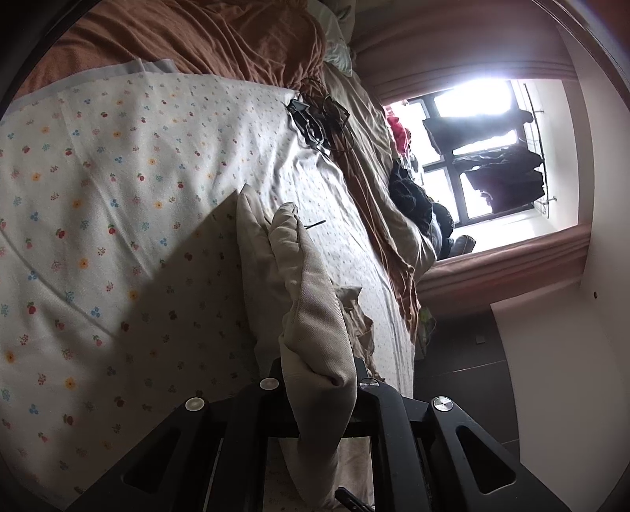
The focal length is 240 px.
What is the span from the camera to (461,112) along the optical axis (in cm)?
169.0

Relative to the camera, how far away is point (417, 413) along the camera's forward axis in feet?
0.214

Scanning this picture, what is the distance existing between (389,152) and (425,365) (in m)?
1.707

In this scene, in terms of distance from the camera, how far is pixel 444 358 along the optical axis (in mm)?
1787

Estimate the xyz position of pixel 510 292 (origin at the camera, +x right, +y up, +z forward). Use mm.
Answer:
(1797, -180, 1710)

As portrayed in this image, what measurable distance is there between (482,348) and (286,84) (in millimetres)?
2220

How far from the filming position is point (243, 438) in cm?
5.1

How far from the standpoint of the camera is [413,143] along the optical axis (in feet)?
6.619

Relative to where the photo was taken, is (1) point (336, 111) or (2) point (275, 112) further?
(1) point (336, 111)

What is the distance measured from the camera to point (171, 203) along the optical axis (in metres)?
0.180

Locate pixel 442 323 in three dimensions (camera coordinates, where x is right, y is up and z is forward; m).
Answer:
(1.206, -0.481, 2.063)

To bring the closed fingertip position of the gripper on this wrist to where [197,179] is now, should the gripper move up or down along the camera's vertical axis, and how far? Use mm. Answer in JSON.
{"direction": "up", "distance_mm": 131}

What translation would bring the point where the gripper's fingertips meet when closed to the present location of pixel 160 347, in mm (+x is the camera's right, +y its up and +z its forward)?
(-116, -21, 16)

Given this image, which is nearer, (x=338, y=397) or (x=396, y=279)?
(x=338, y=397)

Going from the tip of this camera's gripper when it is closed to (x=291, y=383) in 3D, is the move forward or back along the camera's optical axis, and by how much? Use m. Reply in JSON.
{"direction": "back", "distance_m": 0.062}

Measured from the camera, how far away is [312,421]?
6.5cm

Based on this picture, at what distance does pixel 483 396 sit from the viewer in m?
1.343

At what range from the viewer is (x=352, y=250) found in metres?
0.652

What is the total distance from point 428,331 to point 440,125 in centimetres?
166.3

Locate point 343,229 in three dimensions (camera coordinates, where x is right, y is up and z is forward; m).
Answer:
(0.069, 0.117, 0.625)

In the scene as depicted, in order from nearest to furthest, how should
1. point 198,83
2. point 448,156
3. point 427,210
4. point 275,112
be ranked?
point 198,83 < point 275,112 < point 427,210 < point 448,156

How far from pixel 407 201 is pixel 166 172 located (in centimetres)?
118.2

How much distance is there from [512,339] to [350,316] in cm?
201.1

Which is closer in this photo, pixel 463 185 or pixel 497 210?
pixel 497 210

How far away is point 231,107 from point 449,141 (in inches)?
75.03

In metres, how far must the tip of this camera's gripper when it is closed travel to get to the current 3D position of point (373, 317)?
0.590

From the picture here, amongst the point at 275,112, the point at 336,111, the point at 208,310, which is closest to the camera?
the point at 208,310
